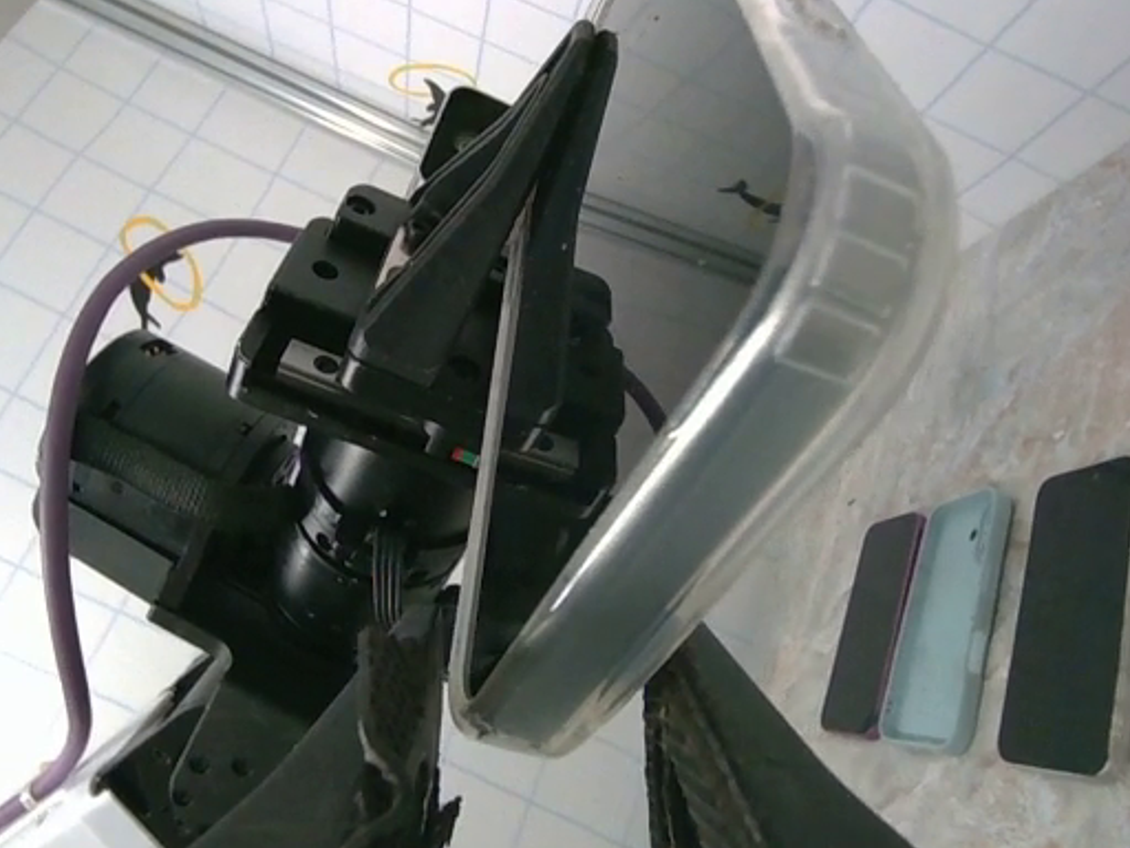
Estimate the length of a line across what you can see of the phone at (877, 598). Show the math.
Real size ~ 14.6 cm
Endpoints: (847, 735), (895, 517)
Size in pixels = sqrt((895 - 847)**2 + (735 - 517)**2) = 223 px
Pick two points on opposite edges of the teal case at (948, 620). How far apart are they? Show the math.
Real size ~ 14.8 cm
Endpoints: (923, 747), (974, 493)
Size in pixels = sqrt((974 - 923)**2 + (747 - 493)**2) = 259 px
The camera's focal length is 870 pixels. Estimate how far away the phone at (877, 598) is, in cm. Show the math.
Distance = focal length * real size / size in pixels = 870 * 14.6 / 223 = 57.0 cm
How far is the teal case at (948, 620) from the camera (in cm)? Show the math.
Distance = focal length * real size / size in pixels = 870 * 14.8 / 259 = 49.7 cm
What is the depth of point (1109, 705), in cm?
35.3
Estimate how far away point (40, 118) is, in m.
0.89
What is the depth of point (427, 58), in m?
0.81
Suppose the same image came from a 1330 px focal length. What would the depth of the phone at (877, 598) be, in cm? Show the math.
Distance = focal length * real size / size in pixels = 1330 * 14.6 / 223 = 87.1 cm
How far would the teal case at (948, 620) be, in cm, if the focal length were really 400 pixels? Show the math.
Distance = focal length * real size / size in pixels = 400 * 14.8 / 259 = 22.9 cm
